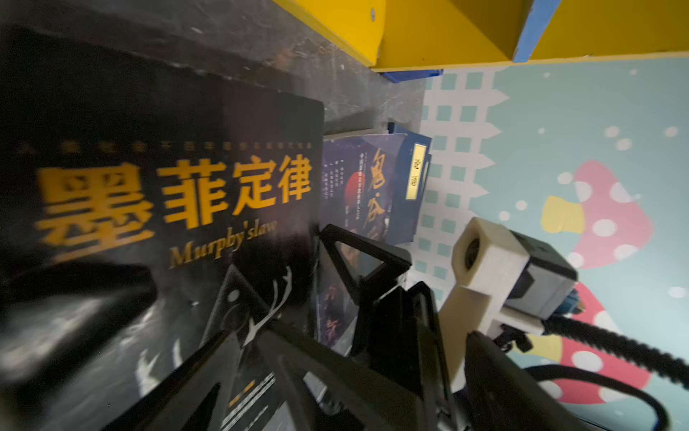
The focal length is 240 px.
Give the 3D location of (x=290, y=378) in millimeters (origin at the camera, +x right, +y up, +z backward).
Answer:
(-29, -82, -123)

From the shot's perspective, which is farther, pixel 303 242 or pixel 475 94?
pixel 475 94

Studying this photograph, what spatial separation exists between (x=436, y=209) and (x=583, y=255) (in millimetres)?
284

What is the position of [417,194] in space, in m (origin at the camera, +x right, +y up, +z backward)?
(0.130, 0.025, -0.447)

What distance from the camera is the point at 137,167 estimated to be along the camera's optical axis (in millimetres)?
82

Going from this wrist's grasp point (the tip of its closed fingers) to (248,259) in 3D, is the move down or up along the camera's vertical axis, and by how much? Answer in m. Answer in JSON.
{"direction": "up", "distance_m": 0.025}

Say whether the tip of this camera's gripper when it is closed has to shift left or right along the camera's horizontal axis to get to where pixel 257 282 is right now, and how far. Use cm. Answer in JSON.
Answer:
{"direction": "left", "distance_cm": 5.3}

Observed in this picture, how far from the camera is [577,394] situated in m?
0.524

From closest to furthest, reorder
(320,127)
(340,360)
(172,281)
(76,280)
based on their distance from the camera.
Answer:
(76,280) → (172,281) → (340,360) → (320,127)

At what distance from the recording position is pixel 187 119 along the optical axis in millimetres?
93

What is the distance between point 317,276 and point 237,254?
9.6 centimetres

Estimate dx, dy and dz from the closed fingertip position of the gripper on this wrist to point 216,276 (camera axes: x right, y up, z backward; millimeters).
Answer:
(-63, 20, -21)

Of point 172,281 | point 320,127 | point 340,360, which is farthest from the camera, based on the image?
point 320,127

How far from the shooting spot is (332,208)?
0.223 metres

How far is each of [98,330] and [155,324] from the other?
17 mm

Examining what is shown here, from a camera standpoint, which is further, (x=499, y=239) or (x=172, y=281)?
(x=499, y=239)

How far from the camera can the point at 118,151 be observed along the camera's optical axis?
77 millimetres

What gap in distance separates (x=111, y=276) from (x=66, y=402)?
39 millimetres

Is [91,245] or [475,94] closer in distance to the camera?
[91,245]

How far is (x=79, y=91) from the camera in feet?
0.223

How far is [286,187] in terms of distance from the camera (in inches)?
5.80

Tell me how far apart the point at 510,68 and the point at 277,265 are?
55.1 centimetres

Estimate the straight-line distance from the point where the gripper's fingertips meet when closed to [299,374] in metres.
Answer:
0.051

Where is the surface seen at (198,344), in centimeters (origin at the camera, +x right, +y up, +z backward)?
(-7.1, -6.0, -11.4)

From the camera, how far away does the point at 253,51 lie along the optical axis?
0.438 feet

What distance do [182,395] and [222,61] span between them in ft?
0.423

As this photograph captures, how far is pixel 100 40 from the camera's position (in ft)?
0.267
